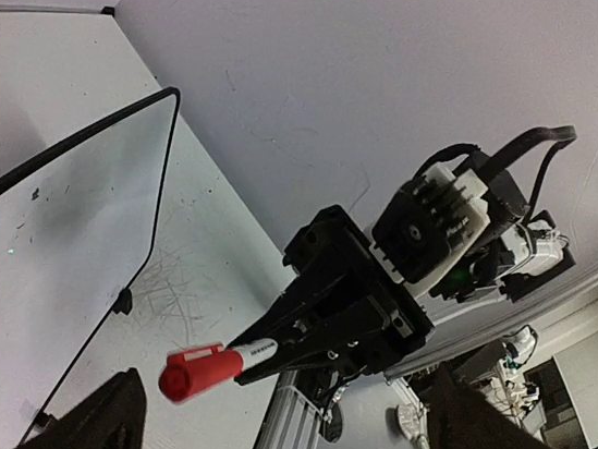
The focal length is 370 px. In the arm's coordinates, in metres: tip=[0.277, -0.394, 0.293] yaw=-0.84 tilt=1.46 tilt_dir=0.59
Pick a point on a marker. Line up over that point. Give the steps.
Marker: pixel (194, 369)
Where the gripper would land: (16, 448)
Error right in the image ≈ -0.016 m, after correcting for the viewing angle (in raw pixels, the point is right of the landing spot)
Error up in the image ≈ 0.008 m
Image right, in the arm's axes = (cos(yaw), sin(yaw)) = (cos(-0.84), sin(-0.84)) = (0.667, -0.745)
Image up, in the arm's axes = (-sin(yaw), cos(yaw)) = (0.745, 0.667)
Move = error right × image right + error up × image up = -0.016 × (0.667, -0.745) + 0.008 × (0.745, 0.667) = (-0.005, 0.017) m
Target = tip + move = (0.277, -0.394) + (-0.005, 0.017) = (0.272, -0.377) m
Distance to move = √((-0.005)² + 0.017²) = 0.018 m
Lined up already (within 0.02 m)? 0.018 < 0.02, so yes
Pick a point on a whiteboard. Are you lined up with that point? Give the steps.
Whiteboard: pixel (47, 244)
Where the gripper would land: (16, 448)
Error right in the image ≈ -0.066 m, after correcting for the viewing angle (in raw pixels, the point is right of the landing spot)
Error up in the image ≈ 0.097 m
Image right, in the arm's axes = (cos(yaw), sin(yaw)) = (cos(-0.84), sin(-0.84)) = (0.667, -0.745)
Image up, in the arm's axes = (-sin(yaw), cos(yaw)) = (0.745, 0.667)
Move = error right × image right + error up × image up = -0.066 × (0.667, -0.745) + 0.097 × (0.745, 0.667) = (0.028, 0.114) m
Target = tip + move = (0.277, -0.394) + (0.028, 0.114) = (0.305, -0.280) m
Distance to move = √(0.028² + 0.114²) = 0.117 m
Lined up (within 0.02 m)? 0.117 ≥ 0.02, so no
